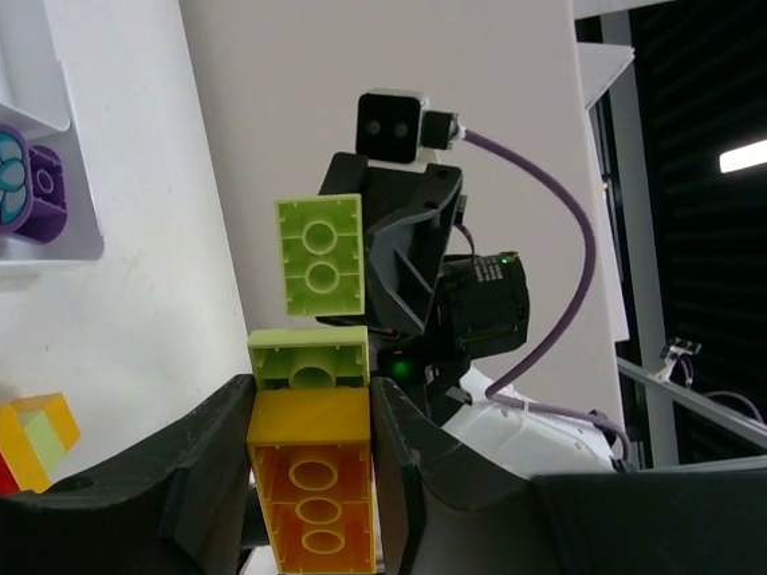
Prompt: Any idea how far the light green lego at pixel (40, 434) is from the light green plastic brick at pixel (318, 227)?
Response: Roughly 21.9 cm.

Prompt: Longest visible extent of the light green plastic brick at pixel (318, 227)?
Response: Roughly 3.6 cm.

Prompt: Where along the depth axis is the light green lego at pixel (40, 434), counting from the camera?
Response: Roughly 28.4 cm.

Prompt: Determine whether the light green plastic brick at pixel (318, 227) is wider than 3.8 cm.
Response: Nope.

